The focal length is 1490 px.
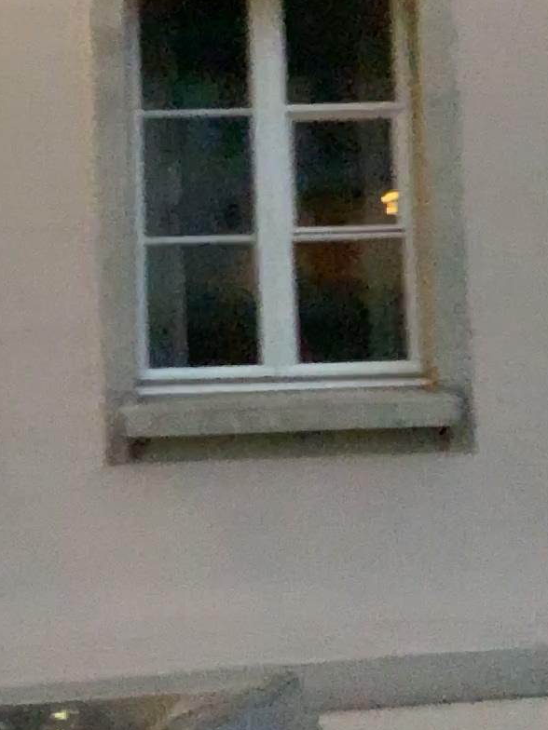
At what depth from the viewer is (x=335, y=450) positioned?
4.43 m

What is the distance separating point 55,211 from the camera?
14.1 ft

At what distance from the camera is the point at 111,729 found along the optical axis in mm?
1642

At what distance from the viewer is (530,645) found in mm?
4437

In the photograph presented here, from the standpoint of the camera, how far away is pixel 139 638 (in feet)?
14.3

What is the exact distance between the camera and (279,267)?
4.61 m

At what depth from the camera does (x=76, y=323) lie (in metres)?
4.31

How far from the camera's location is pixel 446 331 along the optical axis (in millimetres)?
4467
